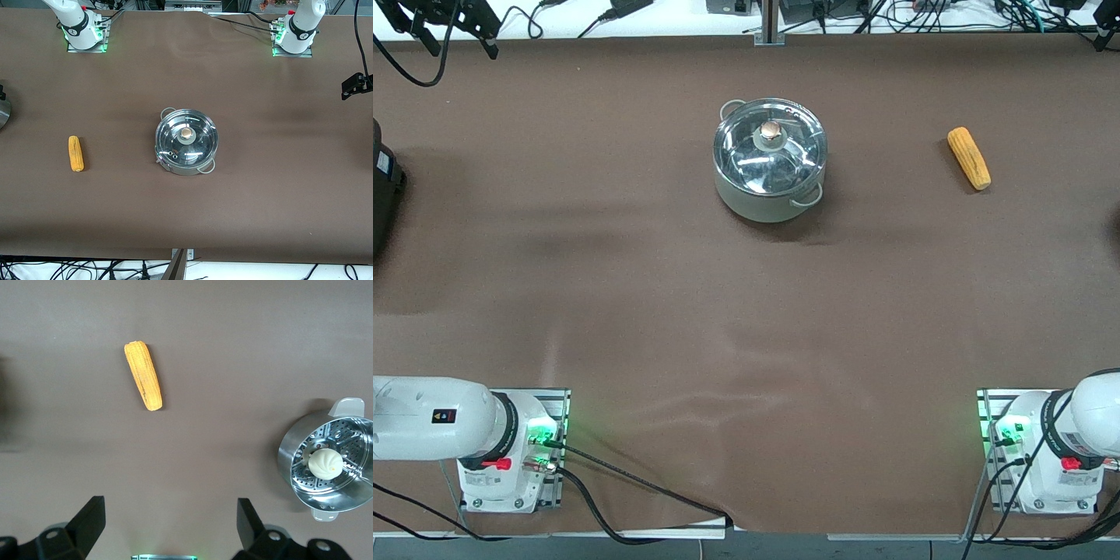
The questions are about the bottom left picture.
Along the approach vector, what's the offset from the TCP to the perforated steel steamer pot seen at (288, 455)?
[1] 0.347 m [2] 0.161 m
Answer:
1
Is the perforated steel steamer pot seen at (288, 455) left or right of the robot hand?
[1] right [2] left
Answer:
1
